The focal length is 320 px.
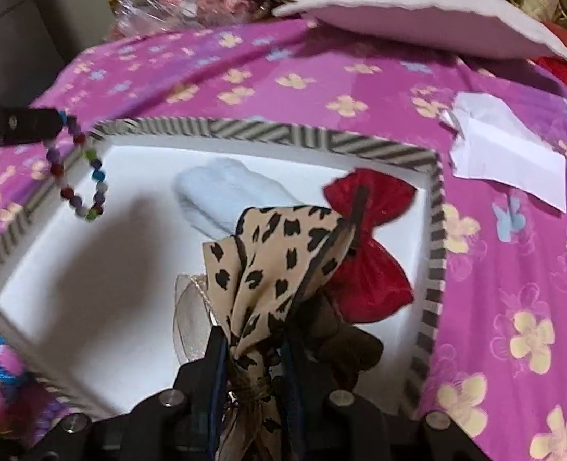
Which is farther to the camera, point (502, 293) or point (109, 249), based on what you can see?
point (109, 249)

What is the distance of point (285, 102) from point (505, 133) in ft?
0.752

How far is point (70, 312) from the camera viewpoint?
0.626 feet

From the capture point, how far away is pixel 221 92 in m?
0.362

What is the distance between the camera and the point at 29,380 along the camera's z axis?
15.7 cm

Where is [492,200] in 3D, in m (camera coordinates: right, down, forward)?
(0.166, -0.027, 0.212)

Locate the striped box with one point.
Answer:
(265, 136)

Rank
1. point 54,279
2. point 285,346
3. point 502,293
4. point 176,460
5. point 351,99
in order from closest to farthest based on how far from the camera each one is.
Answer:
point 176,460 → point 285,346 → point 502,293 → point 54,279 → point 351,99

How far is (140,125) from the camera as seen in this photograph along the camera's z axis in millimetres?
280

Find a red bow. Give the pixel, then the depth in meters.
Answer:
(372,258), 0.173 meters

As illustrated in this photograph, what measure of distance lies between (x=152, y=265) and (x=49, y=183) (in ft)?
0.530

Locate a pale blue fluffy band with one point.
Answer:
(223,198)

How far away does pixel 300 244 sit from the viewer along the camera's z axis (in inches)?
4.33

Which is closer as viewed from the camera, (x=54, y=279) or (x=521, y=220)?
(x=521, y=220)

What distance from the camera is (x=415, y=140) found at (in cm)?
26.8

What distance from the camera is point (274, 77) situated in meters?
0.372

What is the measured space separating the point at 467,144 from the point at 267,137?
17.1 centimetres

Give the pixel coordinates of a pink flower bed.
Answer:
[525,315]

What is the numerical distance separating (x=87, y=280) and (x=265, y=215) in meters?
0.172

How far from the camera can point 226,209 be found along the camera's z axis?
0.604 feet

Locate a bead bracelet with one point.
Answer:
(80, 170)

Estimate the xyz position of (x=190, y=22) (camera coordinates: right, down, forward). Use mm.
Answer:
(-222, -548, 675)

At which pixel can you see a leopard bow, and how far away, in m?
[280, 258], 0.110 m
